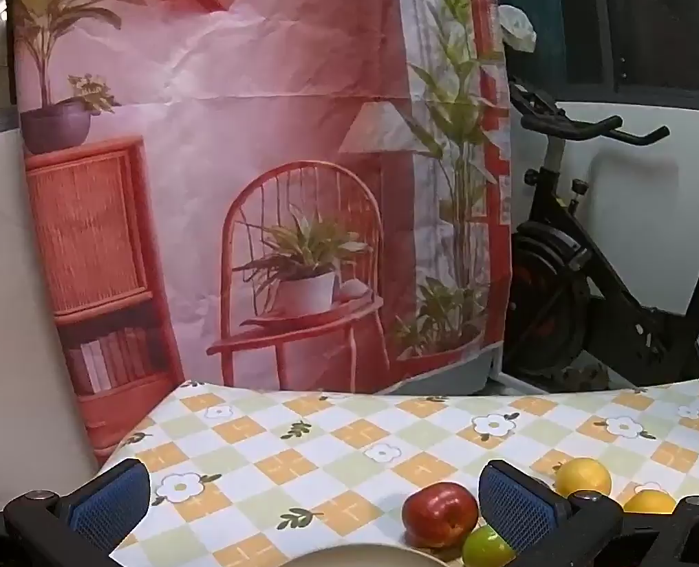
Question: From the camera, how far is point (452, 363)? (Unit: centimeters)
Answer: Depth: 147.1 centimeters.

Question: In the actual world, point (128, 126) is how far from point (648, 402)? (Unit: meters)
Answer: Roughly 0.955 meters in a straight line.

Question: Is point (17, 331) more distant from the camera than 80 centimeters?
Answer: Yes.

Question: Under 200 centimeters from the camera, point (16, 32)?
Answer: Yes.

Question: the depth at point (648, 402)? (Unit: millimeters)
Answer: It's 650 millimeters away.

